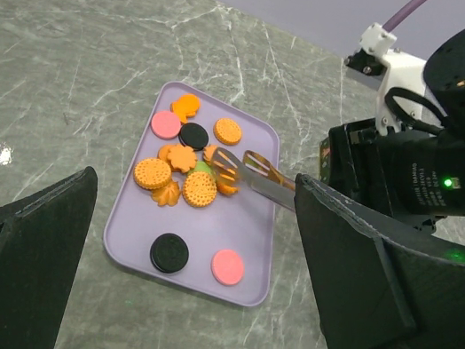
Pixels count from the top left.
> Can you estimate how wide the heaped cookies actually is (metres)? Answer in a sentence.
Edge to edge, the heaped cookies spans 0.038 m.
